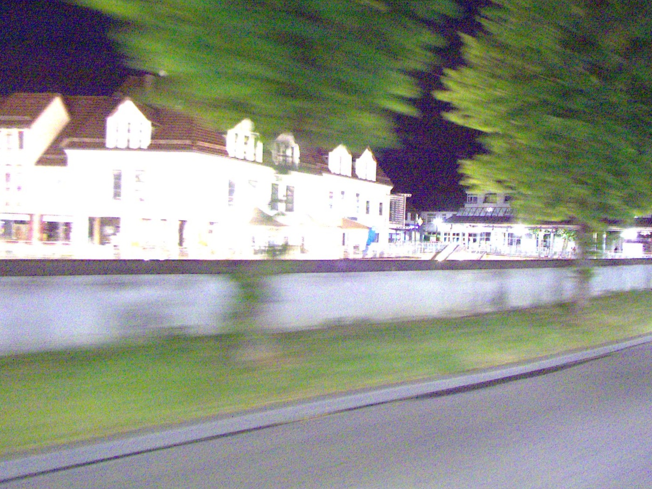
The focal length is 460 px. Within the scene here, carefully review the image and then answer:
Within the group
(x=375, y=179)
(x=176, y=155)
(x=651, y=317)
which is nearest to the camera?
(x=651, y=317)

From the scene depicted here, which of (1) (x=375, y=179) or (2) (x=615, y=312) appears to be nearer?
(2) (x=615, y=312)

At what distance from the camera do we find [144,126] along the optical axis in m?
31.6

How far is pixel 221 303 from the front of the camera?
6645mm

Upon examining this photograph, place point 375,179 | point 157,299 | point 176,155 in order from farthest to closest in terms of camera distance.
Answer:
1. point 375,179
2. point 176,155
3. point 157,299

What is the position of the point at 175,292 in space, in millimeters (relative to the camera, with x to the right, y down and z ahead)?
(-2025, 613, 6309)

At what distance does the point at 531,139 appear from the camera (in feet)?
23.7

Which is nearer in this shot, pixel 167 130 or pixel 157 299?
pixel 157 299

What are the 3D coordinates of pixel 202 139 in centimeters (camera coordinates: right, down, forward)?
(-833, -688, 3175)

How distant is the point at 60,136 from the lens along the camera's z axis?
36.3 meters

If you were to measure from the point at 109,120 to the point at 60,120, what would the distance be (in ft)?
22.5

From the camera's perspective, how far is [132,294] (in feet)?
19.8

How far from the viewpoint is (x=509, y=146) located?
9.19 meters

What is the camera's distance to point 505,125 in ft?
24.8

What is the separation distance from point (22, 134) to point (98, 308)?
112 ft

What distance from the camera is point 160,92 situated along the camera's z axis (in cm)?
394

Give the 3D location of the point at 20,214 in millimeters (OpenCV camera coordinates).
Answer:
(-24393, -2304, 38108)

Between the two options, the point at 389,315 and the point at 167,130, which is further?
the point at 167,130

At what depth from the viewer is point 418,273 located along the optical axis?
8.51m

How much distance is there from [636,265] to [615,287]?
6.19ft

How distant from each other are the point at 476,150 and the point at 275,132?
18.3ft

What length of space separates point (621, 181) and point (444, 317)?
347 centimetres

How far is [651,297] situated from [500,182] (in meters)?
5.11
